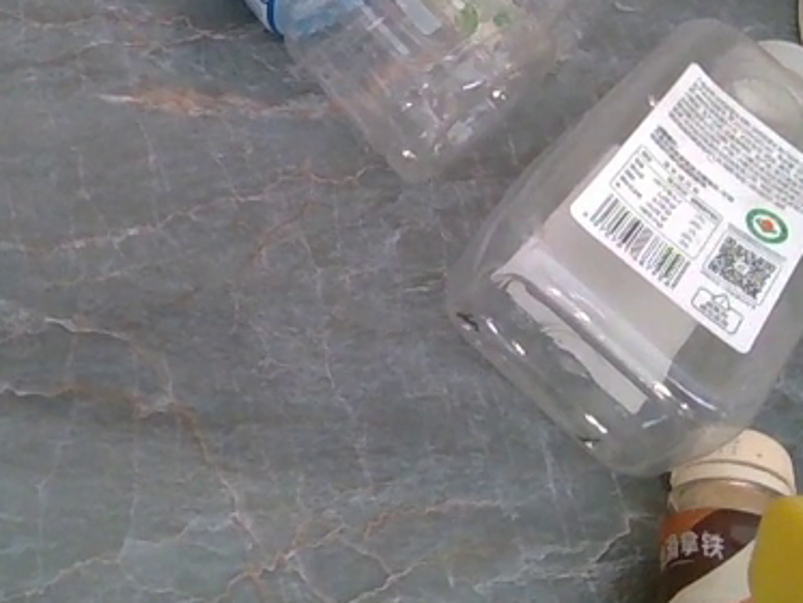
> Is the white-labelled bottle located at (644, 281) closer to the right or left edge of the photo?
right
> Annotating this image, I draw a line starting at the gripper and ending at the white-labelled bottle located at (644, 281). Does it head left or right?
right
